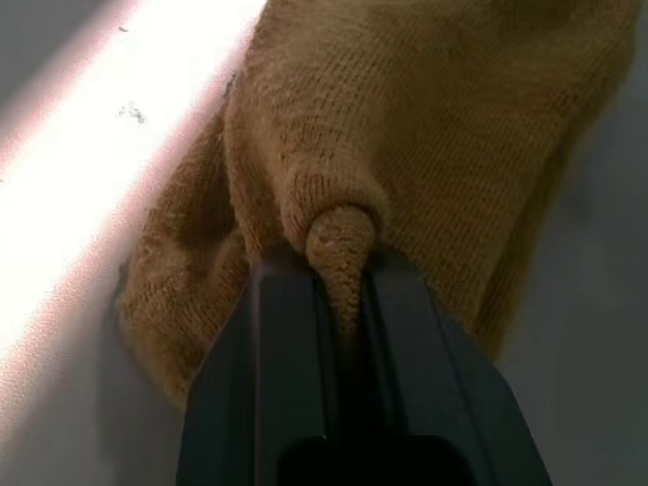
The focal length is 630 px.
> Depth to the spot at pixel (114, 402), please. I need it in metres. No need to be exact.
Approximately 0.10 m.
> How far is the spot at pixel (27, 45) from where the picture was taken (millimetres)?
It's about 152 mm away.
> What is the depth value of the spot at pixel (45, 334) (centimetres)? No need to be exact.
About 11 cm from the camera.
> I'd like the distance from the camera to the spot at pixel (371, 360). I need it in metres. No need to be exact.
Looks like 0.07 m.
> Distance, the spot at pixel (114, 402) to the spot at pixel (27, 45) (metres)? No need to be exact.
Best guess: 0.10 m.
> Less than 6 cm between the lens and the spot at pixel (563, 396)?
no
